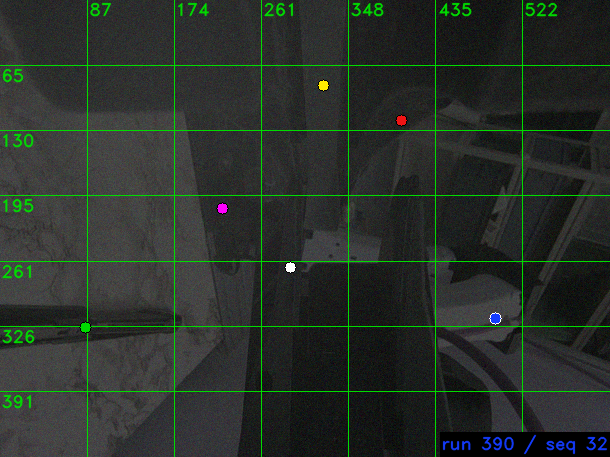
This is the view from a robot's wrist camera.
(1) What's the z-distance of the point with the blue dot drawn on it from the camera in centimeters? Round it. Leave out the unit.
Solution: 39
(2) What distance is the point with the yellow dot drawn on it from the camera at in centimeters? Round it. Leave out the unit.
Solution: 11
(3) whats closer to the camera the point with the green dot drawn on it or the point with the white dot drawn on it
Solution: point with the white dot drawn on it
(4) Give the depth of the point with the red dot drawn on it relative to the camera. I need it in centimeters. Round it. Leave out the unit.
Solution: 8
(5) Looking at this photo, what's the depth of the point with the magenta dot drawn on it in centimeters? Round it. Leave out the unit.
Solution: 56
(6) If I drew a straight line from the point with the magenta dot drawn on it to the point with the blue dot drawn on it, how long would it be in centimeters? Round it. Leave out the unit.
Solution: 38
